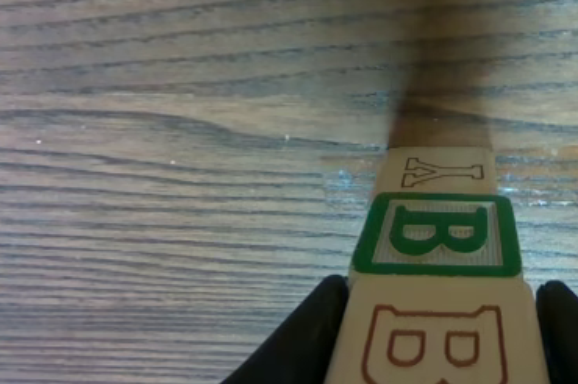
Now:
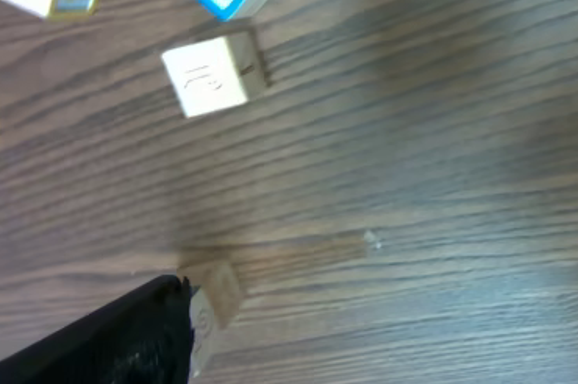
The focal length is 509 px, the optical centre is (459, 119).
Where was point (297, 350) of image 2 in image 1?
hidden
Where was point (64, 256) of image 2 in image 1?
[154, 78]
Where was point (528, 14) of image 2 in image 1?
out of view
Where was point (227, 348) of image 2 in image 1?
hidden
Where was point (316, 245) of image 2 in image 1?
out of view
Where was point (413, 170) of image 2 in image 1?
out of view
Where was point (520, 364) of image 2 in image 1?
out of view
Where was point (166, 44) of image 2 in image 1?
out of view
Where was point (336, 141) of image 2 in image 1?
out of view
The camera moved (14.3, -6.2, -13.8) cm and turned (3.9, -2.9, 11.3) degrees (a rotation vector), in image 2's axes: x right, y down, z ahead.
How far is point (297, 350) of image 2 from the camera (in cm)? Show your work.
Same point in image 1: hidden, so can't triangulate
Depth ≈ 29.3 cm
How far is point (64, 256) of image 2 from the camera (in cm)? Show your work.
Same point in image 1: (154, 78)
Lens distortion: small
With the camera's turn undone = (154, 78) rotated by (-3.9, 2.9, -11.3) degrees = (189, 170)
Shift in x = 189 - 64 = 125 px
Pixels from centre = 189 - 459 = -270 px
Depth = (focal length × move right - pixels from centre × move ahead) / shift = (509 × 14.3 - (-270) × (-13.8)) / 125 = (7278.7 - 3726) / 125 = 3552.7 / 125 = 28.4 cm
